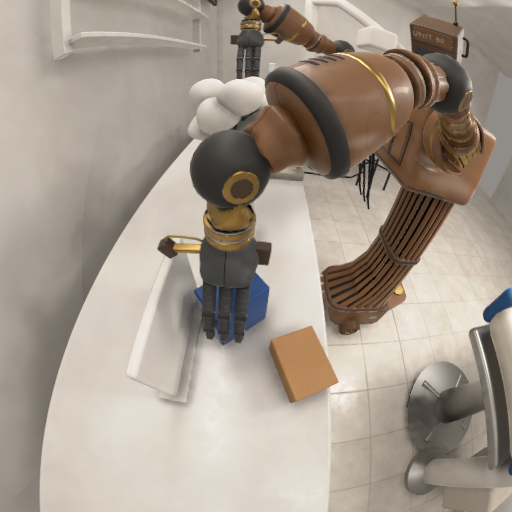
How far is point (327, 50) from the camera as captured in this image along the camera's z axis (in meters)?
0.47

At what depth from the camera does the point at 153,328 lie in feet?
0.92

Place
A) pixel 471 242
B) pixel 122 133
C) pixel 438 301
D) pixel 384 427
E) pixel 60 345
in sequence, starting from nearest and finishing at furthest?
pixel 60 345
pixel 122 133
pixel 384 427
pixel 438 301
pixel 471 242

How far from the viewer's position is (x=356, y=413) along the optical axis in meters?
0.99

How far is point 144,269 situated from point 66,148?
0.56 m

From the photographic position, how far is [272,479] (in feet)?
0.85

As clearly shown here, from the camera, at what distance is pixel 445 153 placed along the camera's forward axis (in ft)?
1.36

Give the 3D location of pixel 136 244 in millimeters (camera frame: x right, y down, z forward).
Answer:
(-384, -37, 643)

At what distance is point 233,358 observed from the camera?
43.2 centimetres

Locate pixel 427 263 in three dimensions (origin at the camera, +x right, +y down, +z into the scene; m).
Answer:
(1.746, 0.076, 1.793)

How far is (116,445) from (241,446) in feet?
0.86

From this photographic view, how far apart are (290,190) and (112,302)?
2.445ft

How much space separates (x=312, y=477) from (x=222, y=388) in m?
0.26

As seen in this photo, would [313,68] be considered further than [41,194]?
No

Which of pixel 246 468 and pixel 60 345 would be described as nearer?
pixel 246 468

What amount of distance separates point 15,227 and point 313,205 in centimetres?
238.8

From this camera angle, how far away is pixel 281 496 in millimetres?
233

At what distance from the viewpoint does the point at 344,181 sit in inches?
107.63

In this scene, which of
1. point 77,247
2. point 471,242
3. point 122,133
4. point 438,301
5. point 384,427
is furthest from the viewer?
point 471,242

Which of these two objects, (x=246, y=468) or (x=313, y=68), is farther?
(x=246, y=468)

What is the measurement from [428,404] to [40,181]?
2.23 m

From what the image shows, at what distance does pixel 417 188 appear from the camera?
0.58m

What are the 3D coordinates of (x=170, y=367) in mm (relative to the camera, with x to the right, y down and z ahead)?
(-150, 196, 337)
